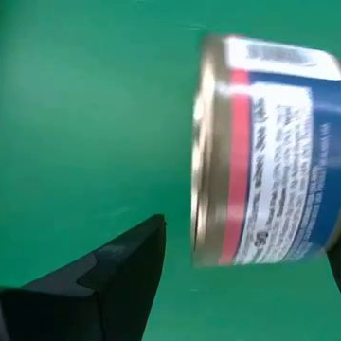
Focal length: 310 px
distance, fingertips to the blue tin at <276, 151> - 4 centimetres
